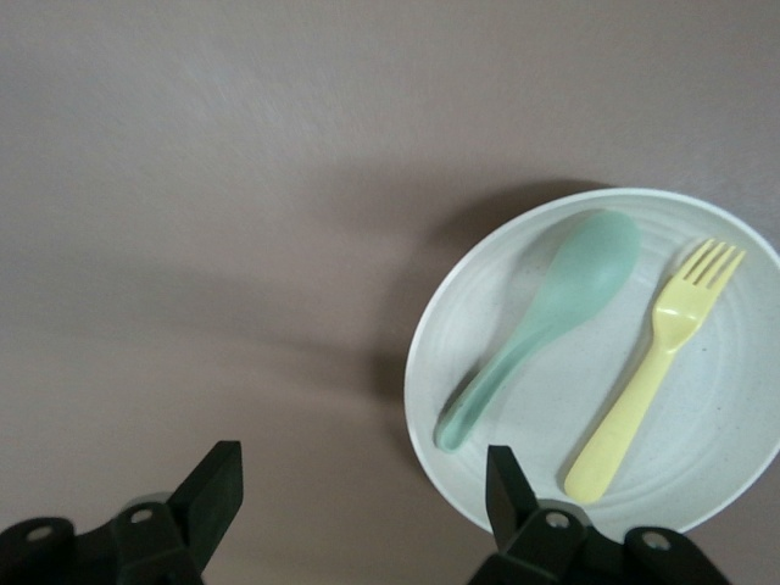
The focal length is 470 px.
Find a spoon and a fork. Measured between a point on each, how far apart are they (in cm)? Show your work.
Spoon: pixel (594, 261), depth: about 20.7 cm
Fork: pixel (689, 295), depth: about 21.8 cm
Gap across the image: about 5.2 cm
Depth gap = 21.8 - 20.7 = 1.1 cm
Straight-line distance = sqrt(gap across the image^2 + depth gap^2) = sqrt(5.2^2 + 1.1^2) = 5.3 cm
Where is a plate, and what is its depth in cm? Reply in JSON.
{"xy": [708, 438], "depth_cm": 24.0}
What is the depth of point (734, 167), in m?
0.206
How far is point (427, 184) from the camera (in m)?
0.209
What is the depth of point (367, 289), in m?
0.221
